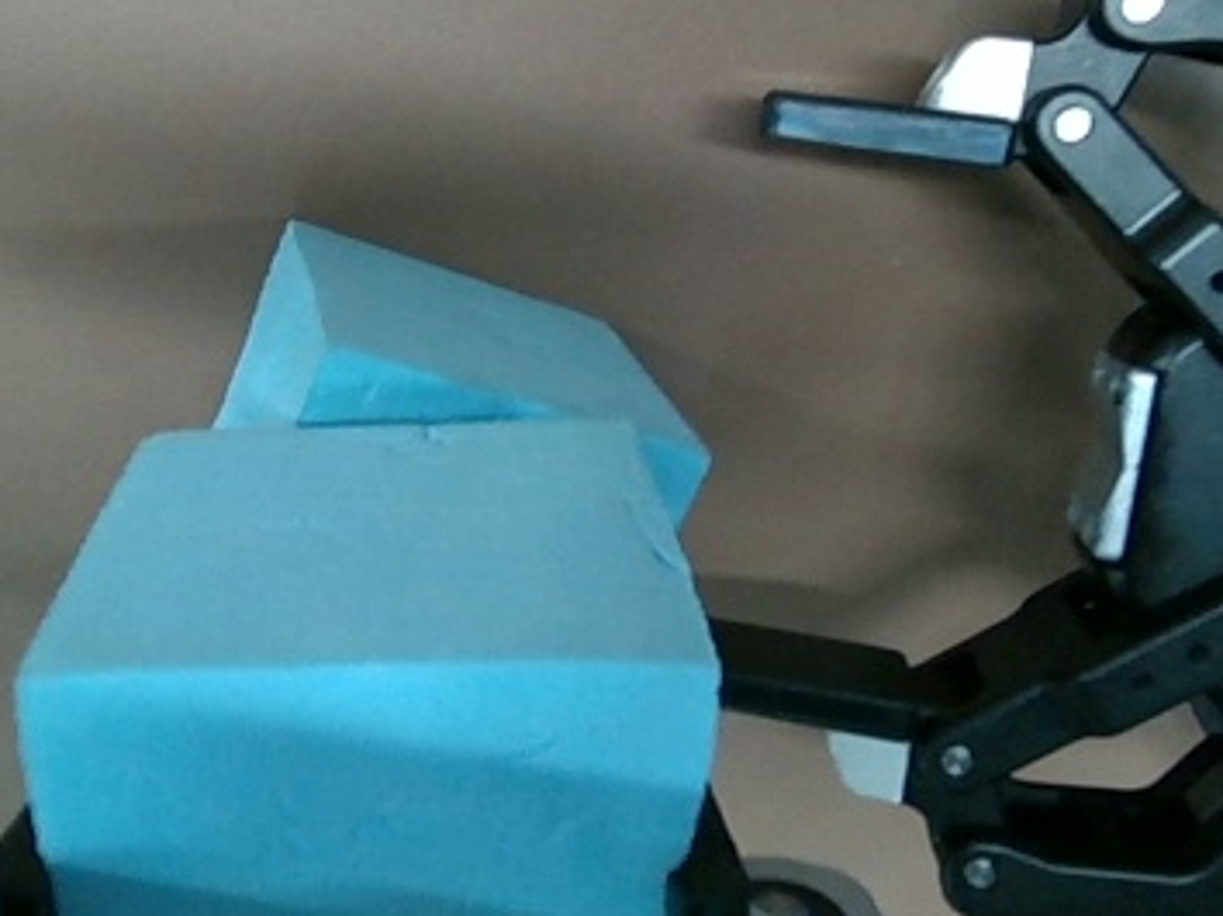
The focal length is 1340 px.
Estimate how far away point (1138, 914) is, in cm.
21.2
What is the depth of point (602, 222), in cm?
24.6
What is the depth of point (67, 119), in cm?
22.1
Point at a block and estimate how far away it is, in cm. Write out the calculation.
Pixel: (371, 693)
Edges: (22, 756), (709, 756)
Apparent size = 709 - 22 = 687 px
Physical size ~ 6.1 cm
Distance = focal length * physical size / apparent size = 1340 * 6.1 / 687 = 11.9 cm
